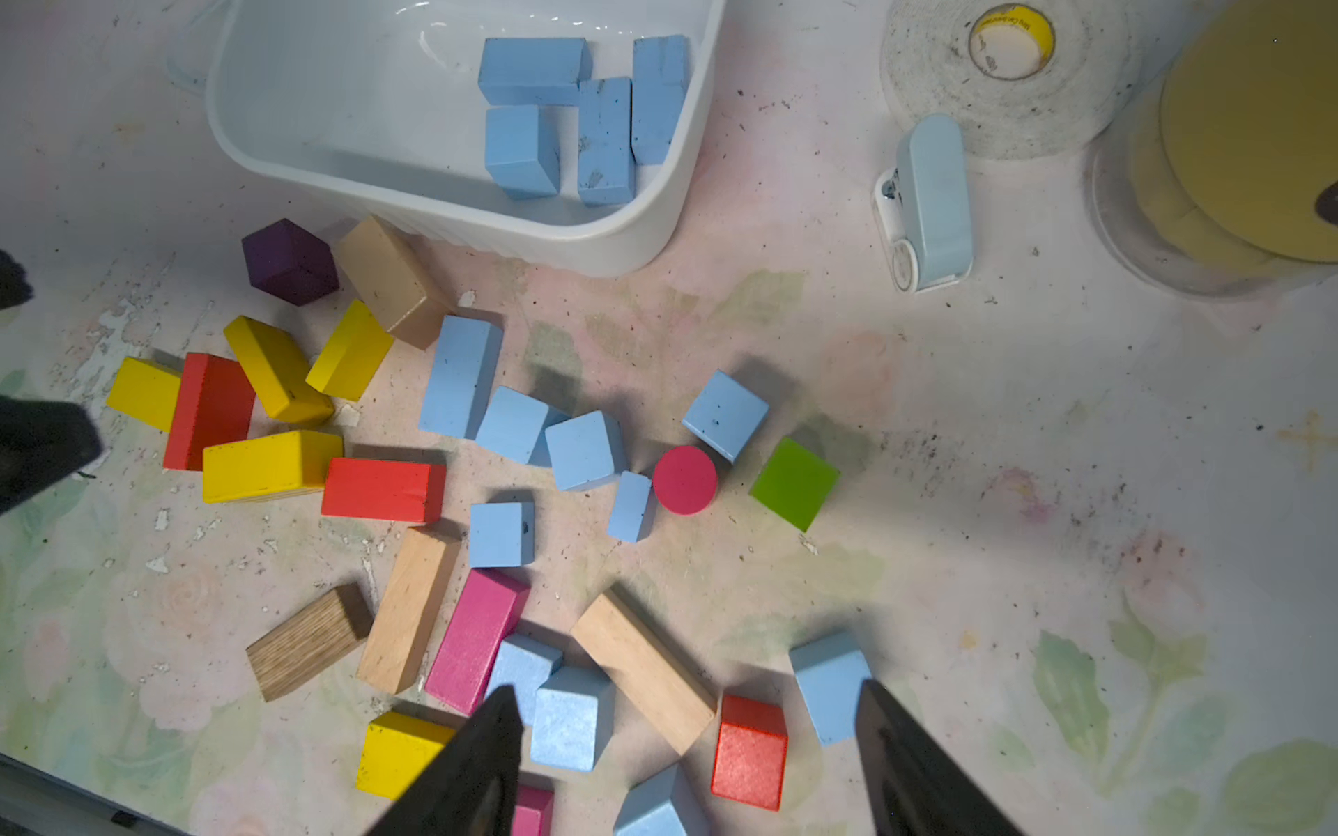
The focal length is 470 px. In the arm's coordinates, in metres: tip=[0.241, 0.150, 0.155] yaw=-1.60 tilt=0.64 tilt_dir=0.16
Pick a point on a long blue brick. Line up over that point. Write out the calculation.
Long blue brick: pixel (471, 338)
Going straight down, the gripper lands at: (717, 590)
Gap right in the image ≈ -0.132 m
Gap up in the image ≈ 0.123 m
Image right, in the arm's axes = (cos(yaw), sin(yaw)) = (cos(-1.60), sin(-1.60)) = (-0.029, -1.000)
Image up, in the arm's axes = (-sin(yaw), cos(yaw)) = (1.000, -0.029)
Move = gap right × image right + gap up × image up = -0.132 × (-0.029, -1.000) + 0.123 × (1.000, -0.029) = (0.127, 0.128) m
New position = tip + move = (0.241, 0.150) + (0.127, 0.128) = (0.368, 0.278) m
Distance to move = √(0.127² + 0.128²) = 0.180 m
Lined up to begin with (within 0.02 m)? 0.180 ≥ 0.02, so no
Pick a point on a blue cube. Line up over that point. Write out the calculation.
Blue cube: pixel (829, 663)
Going straight down, the gripper lands at: (717, 590)
Gap right in the image ≈ 0.049 m
Gap up in the image ≈ -0.023 m
Image right, in the arm's axes = (cos(yaw), sin(yaw)) = (cos(-1.60), sin(-1.60)) = (-0.029, -1.000)
Image up, in the arm's axes = (-sin(yaw), cos(yaw)) = (1.000, -0.029)
Move = gap right × image right + gap up × image up = 0.049 × (-0.029, -1.000) + (-0.023) × (1.000, -0.029) = (-0.024, -0.048) m
New position = tip + move = (0.241, 0.150) + (-0.024, -0.048) = (0.217, 0.102) m
Distance to move = √((-0.024)² + (-0.048)²) = 0.054 m
Lined up to begin with (within 0.02 m)? 0.054 ≥ 0.02, so no
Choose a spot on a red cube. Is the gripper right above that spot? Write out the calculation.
Red cube: pixel (755, 738)
Going straight down, the gripper lands at: (717, 590)
Gap right in the image ≈ 0.017 m
Gap up in the image ≈ -0.053 m
Image right, in the arm's axes = (cos(yaw), sin(yaw)) = (cos(-1.60), sin(-1.60)) = (-0.029, -1.000)
Image up, in the arm's axes = (-sin(yaw), cos(yaw)) = (1.000, -0.029)
Move = gap right × image right + gap up × image up = 0.017 × (-0.029, -1.000) + (-0.053) × (1.000, -0.029) = (-0.053, -0.015) m
New position = tip + move = (0.241, 0.150) + (-0.053, -0.015) = (0.188, 0.135) m
Distance to move = √((-0.053)² + (-0.015)²) = 0.055 m
Lined up (within 0.02 m)? 0.055 ≥ 0.02, so no
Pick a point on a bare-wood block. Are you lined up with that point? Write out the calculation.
Bare-wood block: pixel (313, 639)
Going straight down, the gripper lands at: (717, 590)
Gap right in the image ≈ -0.211 m
Gap up in the image ≈ -0.027 m
Image right, in the arm's axes = (cos(yaw), sin(yaw)) = (cos(-1.60), sin(-1.60)) = (-0.029, -1.000)
Image up, in the arm's axes = (-sin(yaw), cos(yaw)) = (1.000, -0.029)
Move = gap right × image right + gap up × image up = -0.211 × (-0.029, -1.000) + (-0.027) × (1.000, -0.029) = (-0.021, 0.212) m
New position = tip + move = (0.241, 0.150) + (-0.021, 0.212) = (0.220, 0.362) m
Distance to move = √((-0.021)² + 0.212²) = 0.213 m
Lined up (within 0.02 m)? 0.213 ≥ 0.02, so no
